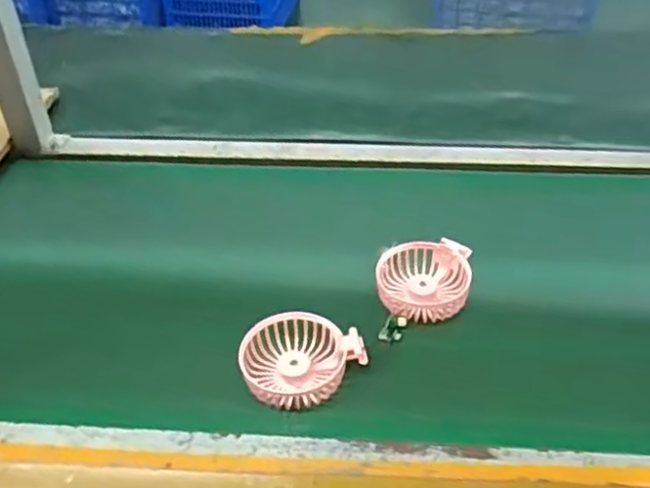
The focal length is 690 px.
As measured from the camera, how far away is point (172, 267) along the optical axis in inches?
30.55

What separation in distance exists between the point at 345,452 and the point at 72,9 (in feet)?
8.188

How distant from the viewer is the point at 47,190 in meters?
0.823

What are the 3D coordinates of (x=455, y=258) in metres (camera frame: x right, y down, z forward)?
(0.126, 0.014, 0.668)

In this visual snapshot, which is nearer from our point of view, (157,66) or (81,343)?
(81,343)

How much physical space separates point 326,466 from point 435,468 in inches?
3.24

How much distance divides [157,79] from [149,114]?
4.28 inches

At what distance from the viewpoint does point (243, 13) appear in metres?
2.566

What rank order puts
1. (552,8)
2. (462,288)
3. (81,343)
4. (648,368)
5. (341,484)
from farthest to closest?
(552,8) > (81,343) > (462,288) > (648,368) > (341,484)

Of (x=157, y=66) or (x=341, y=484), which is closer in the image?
(x=341, y=484)

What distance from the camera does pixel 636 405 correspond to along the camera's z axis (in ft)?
1.828

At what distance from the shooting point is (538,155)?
834 millimetres

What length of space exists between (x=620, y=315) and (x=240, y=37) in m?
0.788

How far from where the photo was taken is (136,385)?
723 millimetres

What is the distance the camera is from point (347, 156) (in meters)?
0.867

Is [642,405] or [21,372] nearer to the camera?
[642,405]

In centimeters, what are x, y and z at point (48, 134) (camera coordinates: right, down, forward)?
(-34.9, -13.9, 89.1)

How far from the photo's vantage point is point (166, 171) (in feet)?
2.690

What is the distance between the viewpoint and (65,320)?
72.4 centimetres

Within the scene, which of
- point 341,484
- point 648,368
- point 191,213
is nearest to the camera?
point 341,484

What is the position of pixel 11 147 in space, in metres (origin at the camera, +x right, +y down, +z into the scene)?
(-0.394, -0.122, 0.886)

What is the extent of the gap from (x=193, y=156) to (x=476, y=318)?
16.72 inches

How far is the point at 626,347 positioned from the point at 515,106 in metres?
0.439
